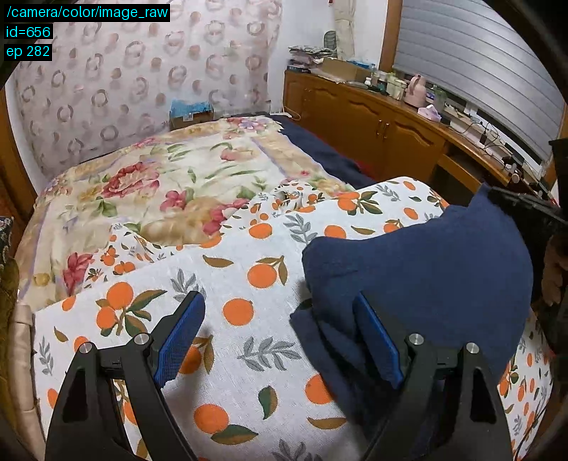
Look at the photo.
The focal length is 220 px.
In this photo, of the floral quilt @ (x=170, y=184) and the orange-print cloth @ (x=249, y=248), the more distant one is the floral quilt.
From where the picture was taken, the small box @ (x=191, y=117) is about 129.2 cm away.
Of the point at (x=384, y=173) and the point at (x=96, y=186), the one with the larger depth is the point at (x=384, y=173).
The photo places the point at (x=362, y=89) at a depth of 112.9 cm.
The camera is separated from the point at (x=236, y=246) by 17.2 cm.
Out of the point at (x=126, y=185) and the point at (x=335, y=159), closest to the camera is the point at (x=126, y=185).
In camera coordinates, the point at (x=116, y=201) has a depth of 57.9 cm.
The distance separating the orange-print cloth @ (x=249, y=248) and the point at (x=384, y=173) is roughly 131.8 cm.
